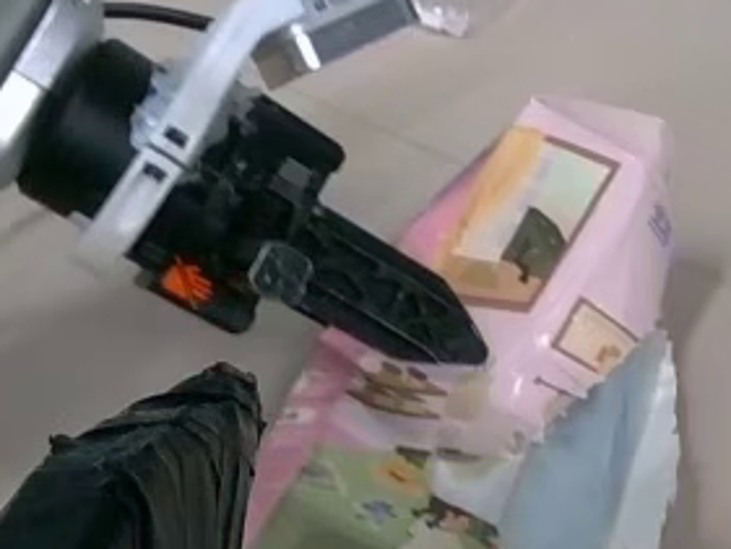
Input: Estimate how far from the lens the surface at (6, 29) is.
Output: 0.266 m
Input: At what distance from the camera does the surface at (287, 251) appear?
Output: 0.286 m
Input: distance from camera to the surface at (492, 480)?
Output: 0.298 m
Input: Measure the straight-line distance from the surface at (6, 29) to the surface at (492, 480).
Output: 0.175 m
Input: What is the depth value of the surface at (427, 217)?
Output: 0.347 m
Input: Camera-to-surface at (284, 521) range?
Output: 0.270 m
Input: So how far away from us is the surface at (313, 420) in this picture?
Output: 0.301 m
